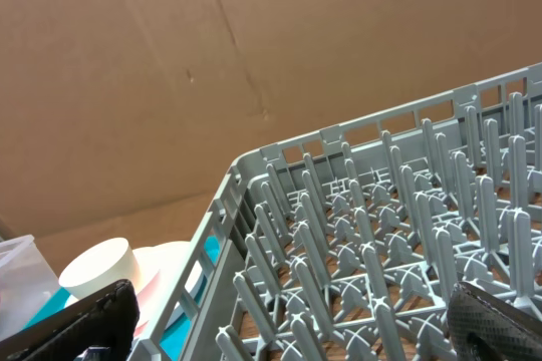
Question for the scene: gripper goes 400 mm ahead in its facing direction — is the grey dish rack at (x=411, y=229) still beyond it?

no

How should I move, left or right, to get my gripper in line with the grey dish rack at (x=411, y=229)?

right

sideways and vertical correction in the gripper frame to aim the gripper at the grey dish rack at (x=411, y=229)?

right 131 mm, down 129 mm

